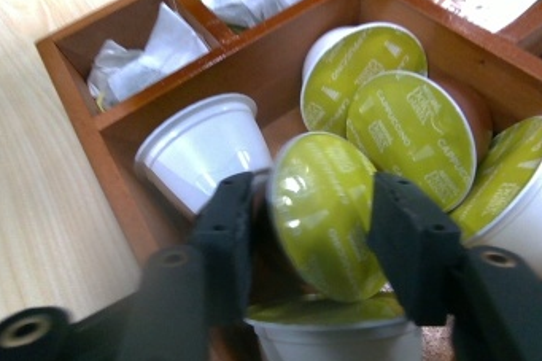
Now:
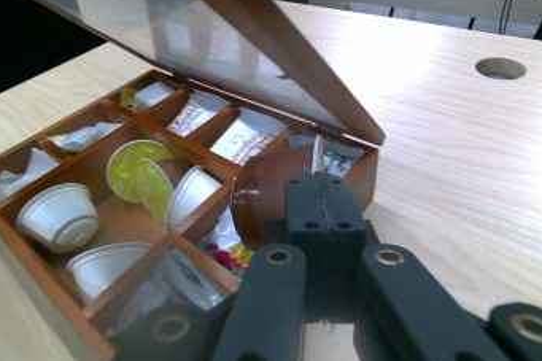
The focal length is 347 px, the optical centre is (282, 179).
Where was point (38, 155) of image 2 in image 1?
[171, 20]
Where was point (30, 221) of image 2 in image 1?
[162, 166]
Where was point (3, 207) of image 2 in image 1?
[113, 124]
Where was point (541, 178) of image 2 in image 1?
out of view
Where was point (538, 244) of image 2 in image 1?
out of view
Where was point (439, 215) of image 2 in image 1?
out of view
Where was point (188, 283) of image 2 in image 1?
out of view
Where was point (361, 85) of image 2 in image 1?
out of view
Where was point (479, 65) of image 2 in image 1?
out of view
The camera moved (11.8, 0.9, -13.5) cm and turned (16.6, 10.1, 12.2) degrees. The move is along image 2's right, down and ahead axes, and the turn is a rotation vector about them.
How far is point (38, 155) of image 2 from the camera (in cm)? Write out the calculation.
Match in image 1: (171, 20)
Lens distortion: small
Corrected for the turn = (171, 20) rotated by (-16.6, -10.1, -12.2) degrees = (89, 155)
Disparity in x = 89 - 38 = 51 px
Pixels from centre = 89 - 282 = -193 px
Depth = (focal length * move right - pixels from centre * move ahead) / disparity = (347 * 11.8 - (-193) * (-13.5)) / 51 = (4094.6 - 2605.5) / 51 = 1489.1 / 51 = 29.2 cm
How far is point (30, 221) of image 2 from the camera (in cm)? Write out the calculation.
Match in image 1: (162, 166)
Lens distortion: small
Corrected for the turn = (162, 166) rotated by (-16.6, -10.1, -12.2) degrees = (92, 308)
Disparity in y = 308 - 221 = 87 px
Pixels from centre = 308 - 179 = 129 px
Depth = (focal length * move down - pixels from centre * move ahead) / disparity = (347 * 0.9 - 129 * (-13.5)) / 87 = (312.3 - (-1741.5)) / 87 = 2053.8 / 87 = 23.6 cm
